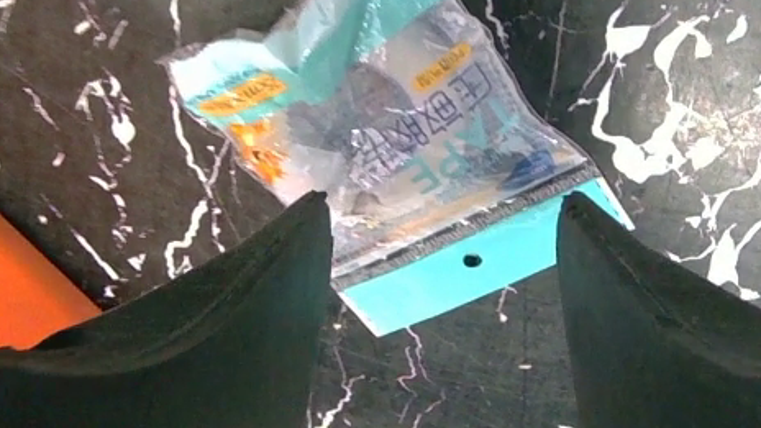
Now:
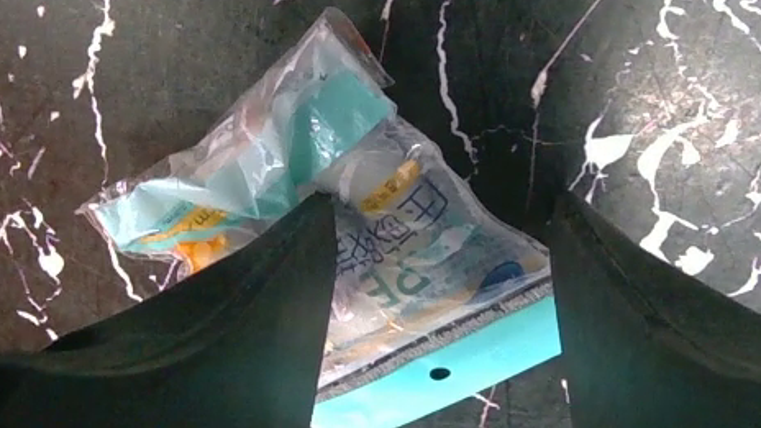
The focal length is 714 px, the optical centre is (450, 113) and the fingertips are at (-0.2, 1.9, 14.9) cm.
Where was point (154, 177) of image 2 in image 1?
[222, 42]
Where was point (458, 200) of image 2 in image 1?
[500, 83]
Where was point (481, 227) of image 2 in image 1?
[517, 112]
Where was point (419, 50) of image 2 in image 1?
out of view
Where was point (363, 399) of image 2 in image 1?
[404, 281]
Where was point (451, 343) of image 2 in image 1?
[484, 229]
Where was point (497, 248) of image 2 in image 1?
[531, 134]
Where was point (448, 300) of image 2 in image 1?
[484, 183]
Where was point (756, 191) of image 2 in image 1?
out of view
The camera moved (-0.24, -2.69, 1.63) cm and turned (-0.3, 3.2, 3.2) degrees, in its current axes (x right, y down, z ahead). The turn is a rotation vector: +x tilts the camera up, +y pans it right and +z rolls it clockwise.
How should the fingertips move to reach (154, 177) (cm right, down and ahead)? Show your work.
In image 1: (222, 42)
Lens distortion: small
Corrected for the turn = (222, 42) rotated by (0.3, -3.2, -3.2) degrees = (173, 51)
Disparity in y = 51 − 177 = -126 px
Pixels from centre = 51 − 113 = -62 px
Depth = (focal length × move down − pixels from centre × move ahead) / disparity = (714 × (-2.69) − (-62) × 1.63) / (-126) = (-1920.66 − (-101.06)) / (-126) = -1819.6 / (-126) = 14.4 cm
Right of the camera = (x − centre x) × depth / focal length = (154 − 450) × 14.4 / 714 = -6.0 cm
Down from the camera = (y − centre y) × depth / focal length = (177 − 113) × 14.4 / 714 = 1.3 cm
From the fingertips = (right, down, depth) − fingertips = (-6.0, 1.3, 14.4) − (-0.2, 1.9, 14.9) = (-5.8, -0.6, -0.5) cm
Between the fingers? no
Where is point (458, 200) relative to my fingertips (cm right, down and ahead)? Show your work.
In image 1: (500, 83)
Lens distortion: small
Corrected for the turn = (500, 83) rotated by (0.3, -3.2, -3.2) degrees = (458, 78)
Disparity in y = 78 − 200 = -122 px
Pixels from centre = 78 − 113 = -35 px
Depth = (focal length × move down − pixels from centre × move ahead) / disparity = (714 × (-2.69) − (-35) × 1.63) / (-122) = (-1920.66 − (-57.05)) / (-122) = -1863.61 / (-122) = 15.3 cm
Right of the camera = (x − centre x) × depth / focal length = (458 − 450) × 15.3 / 714 = 0.2 cm
Down from the camera = (y − centre y) × depth / focal length = (200 − 113) × 15.3 / 714 = 1.9 cm
From the fingertips = (right, down, depth) − fingertips = (0.2, 1.9, 15.3) − (-0.2, 1.9, 14.9) = (0.4, 0.0, 0.4) cm
Between the fingers? yes
